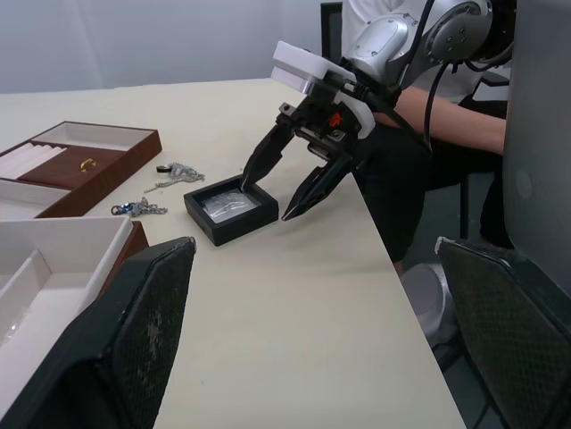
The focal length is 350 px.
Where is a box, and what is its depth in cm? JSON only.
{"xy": [264, 212], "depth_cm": 32.4}
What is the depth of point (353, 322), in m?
0.242
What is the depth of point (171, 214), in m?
0.355
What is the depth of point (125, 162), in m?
0.407
